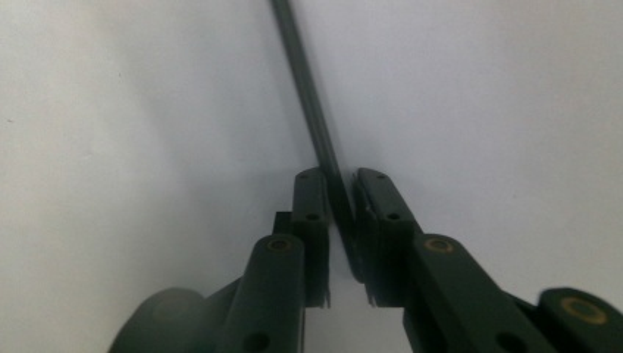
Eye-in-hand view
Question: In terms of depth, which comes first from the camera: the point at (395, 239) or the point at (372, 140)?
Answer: point at (395, 239)

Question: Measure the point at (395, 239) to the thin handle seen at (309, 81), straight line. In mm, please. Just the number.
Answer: 56

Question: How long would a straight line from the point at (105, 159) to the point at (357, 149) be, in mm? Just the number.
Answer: 88

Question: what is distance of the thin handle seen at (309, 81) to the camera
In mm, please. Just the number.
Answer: 100

